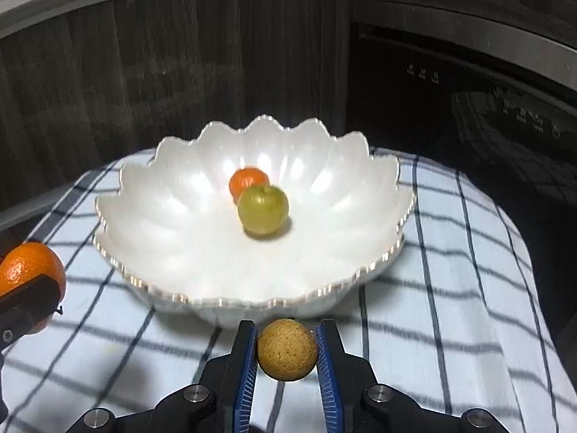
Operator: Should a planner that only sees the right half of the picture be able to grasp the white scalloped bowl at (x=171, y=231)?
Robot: no
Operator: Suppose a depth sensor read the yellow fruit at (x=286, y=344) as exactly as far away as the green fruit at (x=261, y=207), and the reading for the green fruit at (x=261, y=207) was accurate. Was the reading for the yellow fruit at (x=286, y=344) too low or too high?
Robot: too high
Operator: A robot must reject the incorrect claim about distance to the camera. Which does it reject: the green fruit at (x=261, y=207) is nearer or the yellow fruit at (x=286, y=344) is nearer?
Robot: the green fruit is nearer
